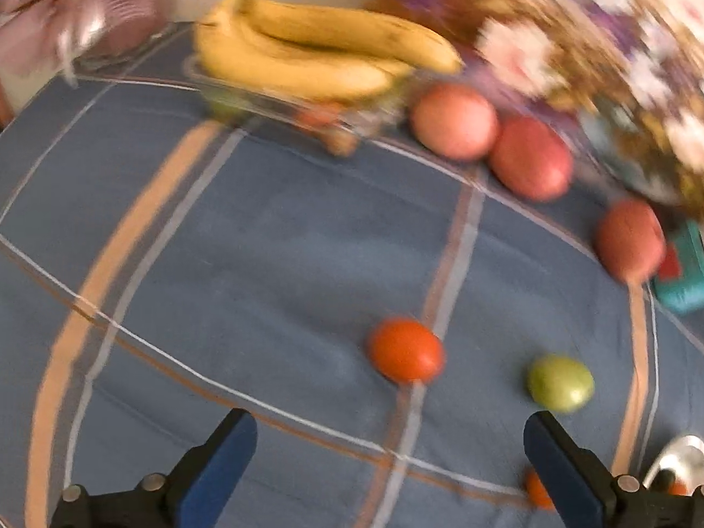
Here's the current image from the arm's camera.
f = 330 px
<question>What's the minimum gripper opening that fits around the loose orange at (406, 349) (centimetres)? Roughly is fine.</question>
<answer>around 4 centimetres</answer>
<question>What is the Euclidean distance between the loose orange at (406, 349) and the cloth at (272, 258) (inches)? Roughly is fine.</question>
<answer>around 4 inches</answer>
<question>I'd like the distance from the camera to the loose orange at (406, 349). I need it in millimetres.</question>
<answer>around 174 millimetres</answer>
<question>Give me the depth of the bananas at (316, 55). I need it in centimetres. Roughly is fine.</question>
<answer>around 19 centimetres</answer>
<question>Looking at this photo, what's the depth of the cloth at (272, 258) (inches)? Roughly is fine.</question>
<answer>around 8 inches</answer>
